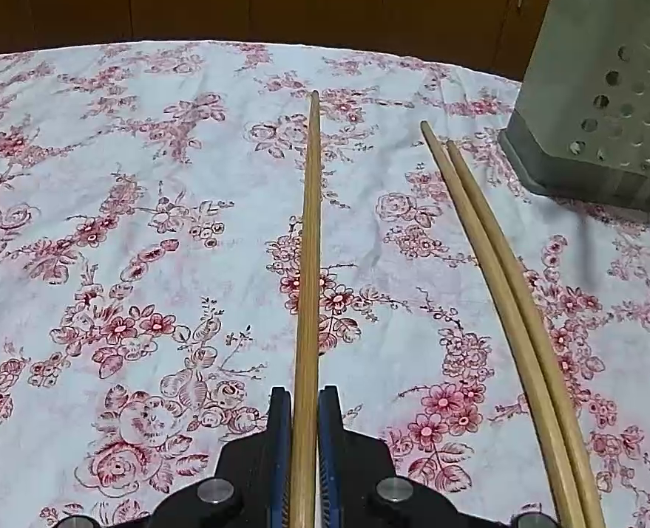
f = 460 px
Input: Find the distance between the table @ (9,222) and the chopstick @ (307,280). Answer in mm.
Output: 134
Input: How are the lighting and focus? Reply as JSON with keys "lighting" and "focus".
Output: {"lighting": "moderate indoor light, with a dark background", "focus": "mostly clear, slightly soft"}
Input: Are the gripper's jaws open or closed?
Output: They are nearly closed, with a chopstick between them.
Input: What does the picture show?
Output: A black gripper is at a wooden chopstick on a table with a red and white floral cloth, with two more chopsticks and a perforated grey-green container to the right.
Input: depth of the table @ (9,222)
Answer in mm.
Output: 166
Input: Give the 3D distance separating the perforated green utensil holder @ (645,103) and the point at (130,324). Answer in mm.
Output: 251
